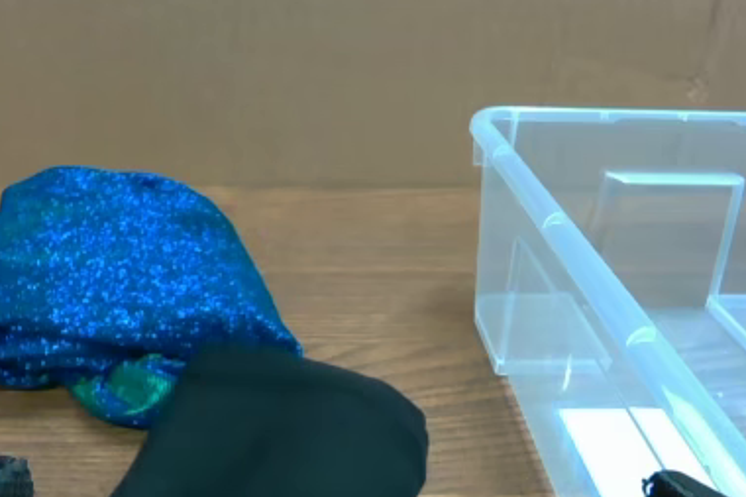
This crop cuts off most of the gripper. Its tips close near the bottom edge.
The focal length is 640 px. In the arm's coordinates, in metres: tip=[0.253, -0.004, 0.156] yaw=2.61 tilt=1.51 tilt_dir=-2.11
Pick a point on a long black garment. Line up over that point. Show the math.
Long black garment: at (264, 484)
Going straight down, the gripper lands: below the picture
Error right in the picture ≈ -0.022 m
Error up in the picture ≈ 0.106 m
Picture right, in the arm's axes = (cos(yaw), sin(yaw)) = (cos(2.61), sin(2.61)) = (-0.862, 0.507)
Picture up, in the arm's axes = (-sin(yaw), cos(yaw)) = (-0.507, -0.862)
Move = error right × picture right + error up × picture up = -0.022 × (-0.862, 0.507) + 0.106 × (-0.507, -0.862) = (-0.035, -0.103) m
New position = tip + move = (0.253, -0.004) + (-0.035, -0.103) = (0.218, -0.107) m
Distance to move = √((-0.035)² + (-0.103)²) = 0.109 m
Lined up before the move (within 0.02 m)? 0.109 ≥ 0.02, so no
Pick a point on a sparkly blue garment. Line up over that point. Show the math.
Sparkly blue garment: at (106, 276)
Going straight down, the gripper lands: below the picture
Error right in the picture ≈ -0.122 m
Error up in the picture ≈ 0.238 m
Picture right, in the arm's axes = (cos(yaw), sin(yaw)) = (cos(2.61), sin(2.61)) = (-0.862, 0.507)
Picture up, in the arm's axes = (-sin(yaw), cos(yaw)) = (-0.507, -0.862)
Move = error right × picture right + error up × picture up = -0.122 × (-0.862, 0.507) + 0.238 × (-0.507, -0.862) = (-0.016, -0.267) m
New position = tip + move = (0.253, -0.004) + (-0.016, -0.267) = (0.237, -0.271) m
Distance to move = √((-0.016)² + (-0.267)²) = 0.267 m
Lined up before the move (within 0.02 m)? 0.267 ≥ 0.02, so no
